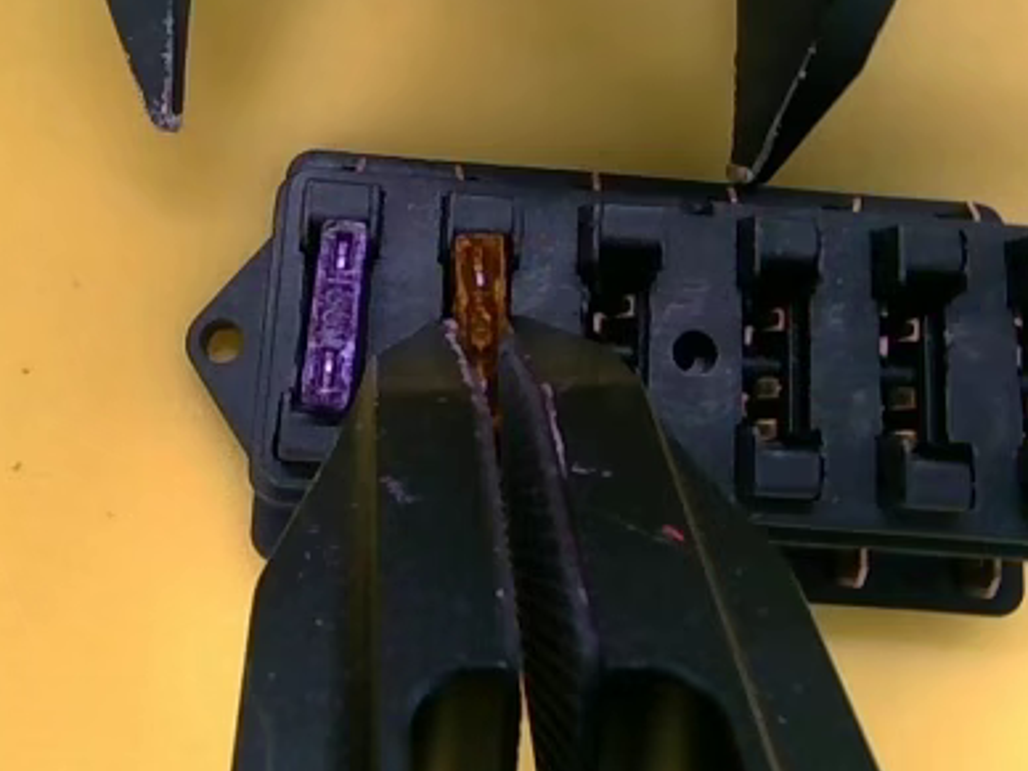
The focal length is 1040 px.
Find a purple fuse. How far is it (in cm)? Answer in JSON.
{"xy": [332, 321], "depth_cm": 10.9}
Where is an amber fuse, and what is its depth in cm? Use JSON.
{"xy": [472, 279], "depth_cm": 10.9}
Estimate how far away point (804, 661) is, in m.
0.061
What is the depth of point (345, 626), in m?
0.062
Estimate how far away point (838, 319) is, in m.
0.112
